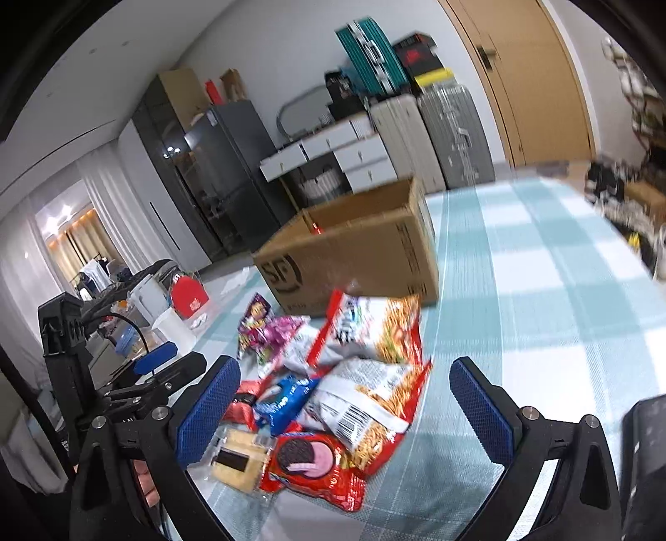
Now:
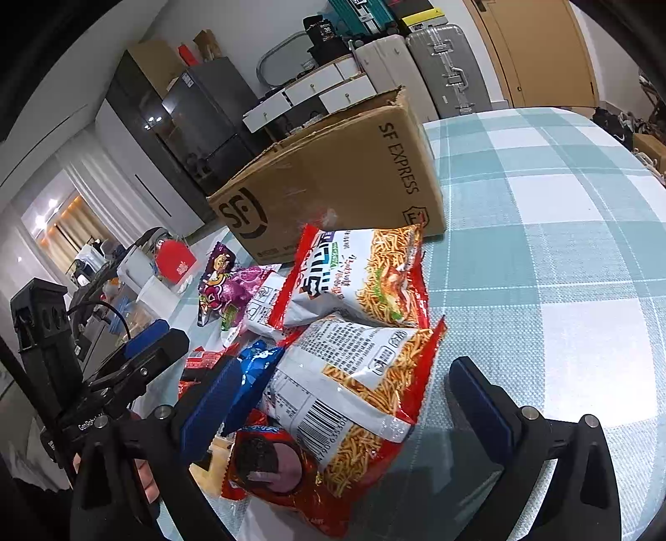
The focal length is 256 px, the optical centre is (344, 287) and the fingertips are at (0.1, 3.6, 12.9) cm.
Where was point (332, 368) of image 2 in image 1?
[361, 386]
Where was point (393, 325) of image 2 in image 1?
[398, 364]
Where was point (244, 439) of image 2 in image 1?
[286, 442]
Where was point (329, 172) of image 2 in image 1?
[357, 254]
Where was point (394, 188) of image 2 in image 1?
[402, 268]
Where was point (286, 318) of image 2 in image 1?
[320, 358]
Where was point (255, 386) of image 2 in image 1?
[296, 405]
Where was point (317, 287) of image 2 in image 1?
[347, 338]
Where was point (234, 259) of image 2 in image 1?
[269, 309]
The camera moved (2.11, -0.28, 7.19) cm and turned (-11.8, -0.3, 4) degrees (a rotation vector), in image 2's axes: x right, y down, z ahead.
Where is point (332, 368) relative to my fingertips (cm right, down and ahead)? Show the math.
In image 1: (361, 386)
Lens distortion: too large to triangulate
Estimated depth ≈ 10.1 cm
Right of the camera = (x - centre x) * depth / focal length = (332 - 344) * 10.1 / 256 = -0.5 cm
Down from the camera = (y - centre y) * depth / focal length = (368 - 287) * 10.1 / 256 = 3.2 cm
Offset = (right, down, depth) - fingertips = (-0.5, 3.2, 10.1) - (0.1, 3.6, 12.9) = (-0.6, -0.4, -2.8) cm
Between the fingers? maybe
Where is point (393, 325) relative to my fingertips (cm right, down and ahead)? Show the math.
In image 1: (398, 364)
Lens distortion: too large to triangulate
Estimated depth ≈ 13.6 cm
Right of the camera = (x - centre x) * depth / focal length = (393 - 344) * 13.6 / 256 = 2.6 cm
Down from the camera = (y - centre y) * depth / focal length = (325 - 287) * 13.6 / 256 = 2.0 cm
Offset = (right, down, depth) - fingertips = (2.6, 2.0, 13.6) - (0.1, 3.6, 12.9) = (2.5, -1.6, 0.7) cm
Between the fingers? maybe
